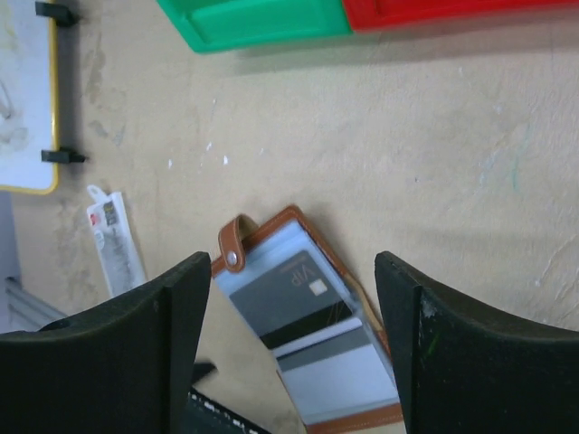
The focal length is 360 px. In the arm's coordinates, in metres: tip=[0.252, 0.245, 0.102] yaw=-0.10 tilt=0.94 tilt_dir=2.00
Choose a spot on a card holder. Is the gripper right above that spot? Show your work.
Card holder: pixel (290, 287)
Going straight down, the gripper lands at: (375, 232)
Gap right in the image ~ -0.053 m
Gap up in the image ~ -0.041 m
Image right, in the arm's axes = (cos(yaw), sin(yaw)) = (cos(-0.10), sin(-0.10)) = (0.995, -0.100)
Image up, in the arm's axes = (-sin(yaw), cos(yaw)) = (0.100, 0.995)
Move = gap right * image right + gap up * image up = -0.053 * (0.995, -0.100) + (-0.041) * (0.100, 0.995) = (-0.057, -0.035) m
Target = tip + move = (0.252, 0.245) + (-0.057, -0.035) = (0.195, 0.210) m
Distance to move = sqrt((-0.057)**2 + (-0.035)**2) = 0.067 m
Lined up (within 0.02 m)? 0.067 >= 0.02, so no
